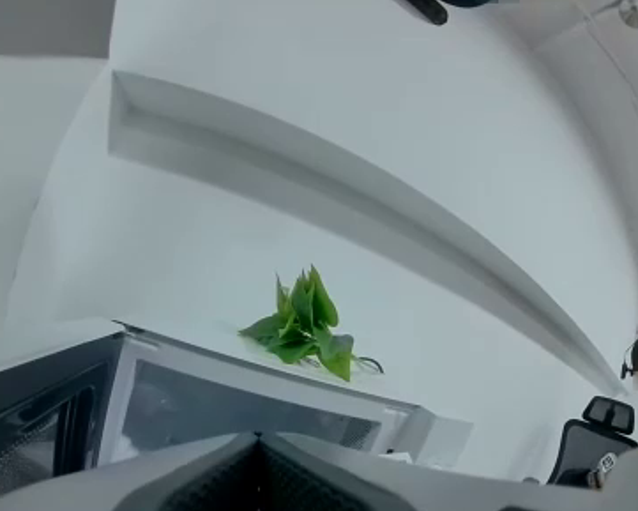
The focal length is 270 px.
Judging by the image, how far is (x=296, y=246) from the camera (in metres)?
0.717

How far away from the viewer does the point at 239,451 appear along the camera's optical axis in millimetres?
78

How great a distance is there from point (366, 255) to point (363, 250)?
0.75 inches

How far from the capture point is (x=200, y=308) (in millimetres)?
600

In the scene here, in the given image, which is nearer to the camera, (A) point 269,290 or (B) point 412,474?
(B) point 412,474

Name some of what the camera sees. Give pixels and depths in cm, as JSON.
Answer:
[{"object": "green potted plant", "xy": [303, 324], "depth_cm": 32.0}]

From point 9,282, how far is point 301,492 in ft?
1.982

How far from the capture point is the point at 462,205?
760 mm

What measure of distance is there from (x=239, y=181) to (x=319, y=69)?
346mm

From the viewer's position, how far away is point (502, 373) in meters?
1.038

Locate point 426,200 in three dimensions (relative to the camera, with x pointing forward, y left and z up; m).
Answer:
(0.733, -0.292, 0.151)

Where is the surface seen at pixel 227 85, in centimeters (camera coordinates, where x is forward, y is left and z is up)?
(53.6, 18.4, 38.5)

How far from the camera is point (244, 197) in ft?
2.224

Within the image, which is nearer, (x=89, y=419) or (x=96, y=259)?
(x=89, y=419)

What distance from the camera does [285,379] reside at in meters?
0.232

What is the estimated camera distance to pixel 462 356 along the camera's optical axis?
0.932 metres

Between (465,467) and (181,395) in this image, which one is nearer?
(181,395)

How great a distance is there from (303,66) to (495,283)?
102.4cm
